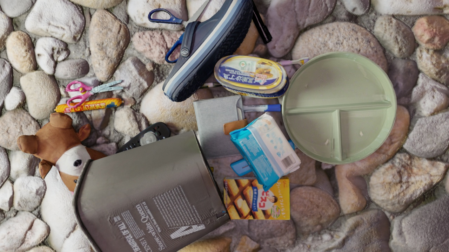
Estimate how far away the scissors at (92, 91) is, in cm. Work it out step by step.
Edges: (66, 102), (122, 80)
True size across the view ~ 13.4 cm
Apparent size = sqrt((122 - 66)**2 + (102 - 80)**2) = 60 px
Focal length ~ 320 px
Distance from the camera = focal length * true size / apparent size = 320 * 13.4 / 60 = 71.5 cm
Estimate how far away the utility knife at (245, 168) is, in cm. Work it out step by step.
Edges: (233, 171), (294, 145)
True size across the view ~ 14.1 cm
Apparent size = sqrt((294 - 233)**2 + (171 - 145)**2) = 66 px
Distance from the camera = focal length * true size / apparent size = 320 * 14.1 / 66 = 68.4 cm
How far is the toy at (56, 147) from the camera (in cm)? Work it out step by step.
Edges: (28, 135), (72, 192)
True size across the view ~ 15.4 cm
Apparent size = sqrt((72 - 28)**2 + (192 - 135)**2) = 72 px
Distance from the camera = focal length * true size / apparent size = 320 * 15.4 / 72 = 68.4 cm
